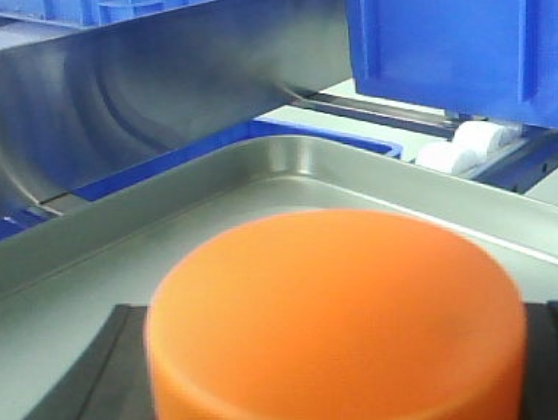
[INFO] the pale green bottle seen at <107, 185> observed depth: Pale green bottle not found
[INFO] pixel <497, 347> depth estimate: 7.7 centimeters
[INFO] pixel <506, 349> depth: 7.7 centimeters
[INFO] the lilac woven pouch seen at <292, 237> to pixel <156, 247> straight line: Lilac woven pouch not visible
